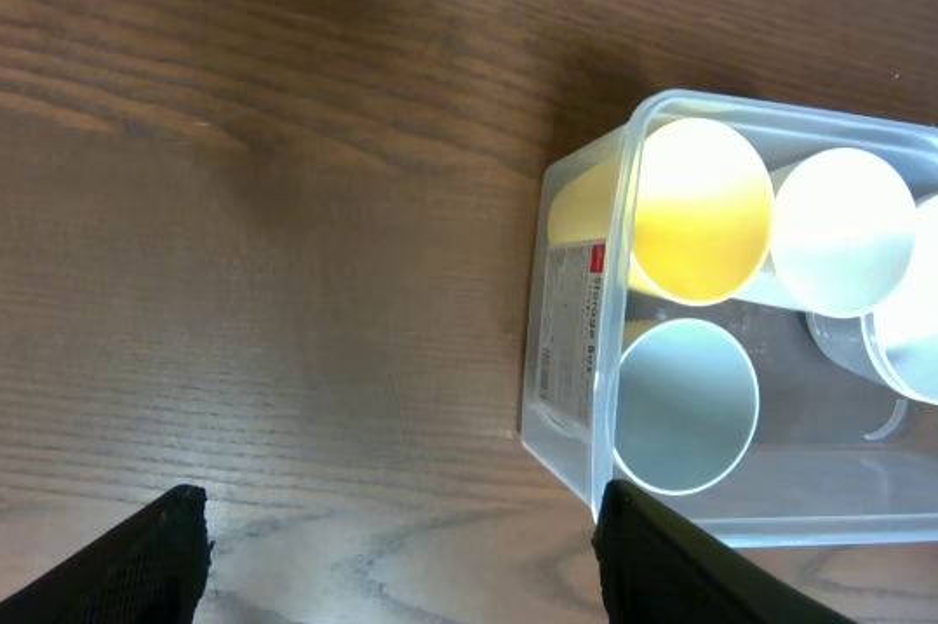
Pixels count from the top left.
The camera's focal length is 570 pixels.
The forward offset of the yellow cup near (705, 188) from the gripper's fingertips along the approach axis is 0.179m.
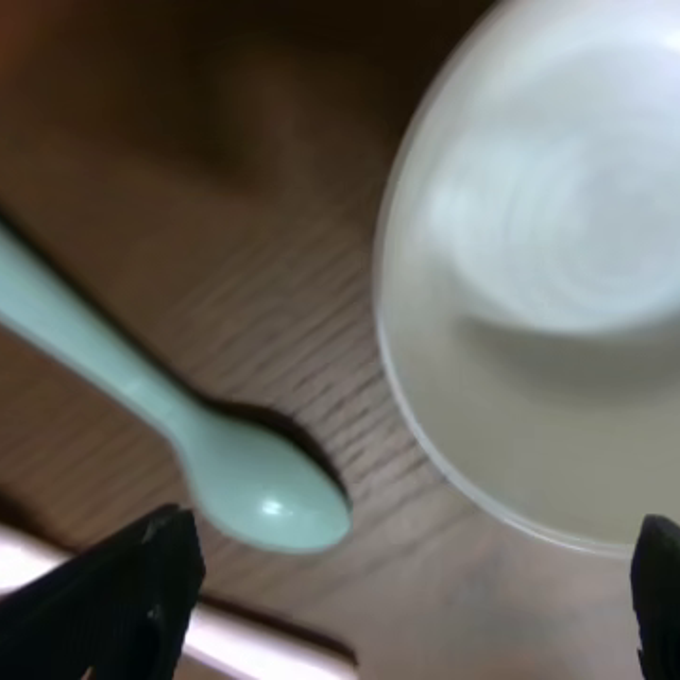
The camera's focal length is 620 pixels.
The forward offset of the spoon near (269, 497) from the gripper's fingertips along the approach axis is 0.064m.
